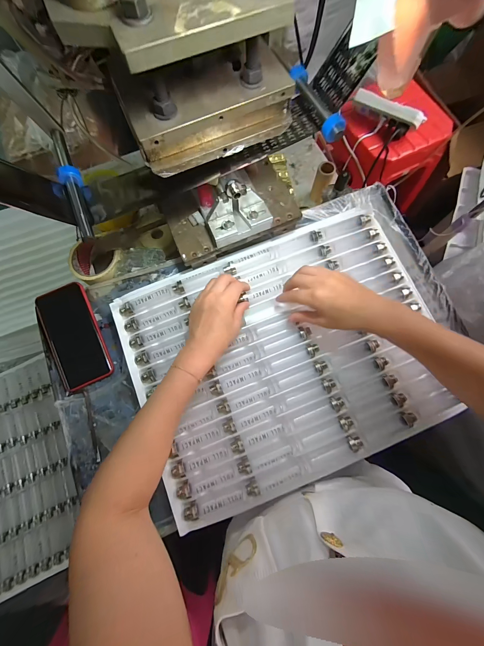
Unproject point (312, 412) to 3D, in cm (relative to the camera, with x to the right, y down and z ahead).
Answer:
(9.9, 12.6, 35.9)

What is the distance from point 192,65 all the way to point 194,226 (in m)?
0.177

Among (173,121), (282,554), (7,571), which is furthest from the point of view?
(7,571)

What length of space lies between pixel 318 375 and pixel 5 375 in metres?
0.762

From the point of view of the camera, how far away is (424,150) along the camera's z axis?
75.6 centimetres

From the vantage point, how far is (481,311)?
431mm

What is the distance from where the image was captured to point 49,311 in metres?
0.397

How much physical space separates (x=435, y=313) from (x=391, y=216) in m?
0.183

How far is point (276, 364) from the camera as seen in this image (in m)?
0.368

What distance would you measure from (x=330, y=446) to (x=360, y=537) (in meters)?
0.123

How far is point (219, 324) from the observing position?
0.316 metres

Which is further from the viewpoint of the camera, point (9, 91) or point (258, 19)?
point (9, 91)

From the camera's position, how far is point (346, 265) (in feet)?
1.312

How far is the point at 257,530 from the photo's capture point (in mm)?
266

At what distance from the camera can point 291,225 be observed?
411 mm

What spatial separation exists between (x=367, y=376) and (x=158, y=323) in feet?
1.055

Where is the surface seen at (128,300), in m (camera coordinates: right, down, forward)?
(-0.176, -0.034, 0.391)

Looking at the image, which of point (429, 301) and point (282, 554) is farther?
point (429, 301)

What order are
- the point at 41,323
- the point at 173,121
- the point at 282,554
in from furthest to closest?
the point at 41,323 > the point at 173,121 > the point at 282,554

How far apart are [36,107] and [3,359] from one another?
2.352 feet

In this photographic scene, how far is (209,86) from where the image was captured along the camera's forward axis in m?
0.263

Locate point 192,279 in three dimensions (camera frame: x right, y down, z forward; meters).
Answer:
(-0.077, -0.068, 0.396)

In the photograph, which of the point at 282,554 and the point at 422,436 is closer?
the point at 282,554
